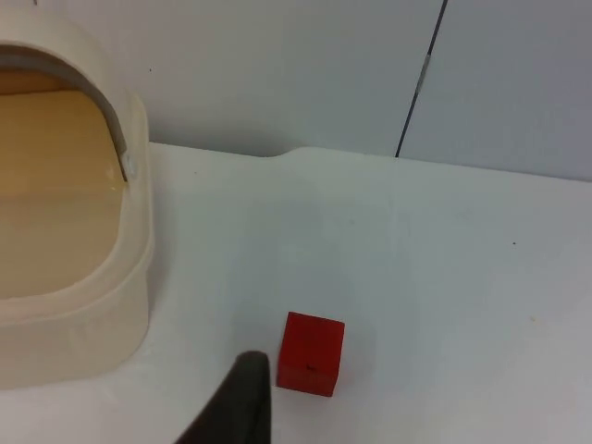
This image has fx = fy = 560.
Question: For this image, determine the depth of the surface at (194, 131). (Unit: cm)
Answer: That's 68.9cm.

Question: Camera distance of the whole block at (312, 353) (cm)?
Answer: The whole block at (312, 353) sits about 46.4cm away.

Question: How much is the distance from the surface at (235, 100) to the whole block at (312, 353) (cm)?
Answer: Approximately 32.0cm.

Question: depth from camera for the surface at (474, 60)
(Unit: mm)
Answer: Maybe 568mm.

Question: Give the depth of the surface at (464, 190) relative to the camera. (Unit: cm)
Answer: About 66.7cm.

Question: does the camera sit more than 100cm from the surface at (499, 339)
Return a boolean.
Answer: false

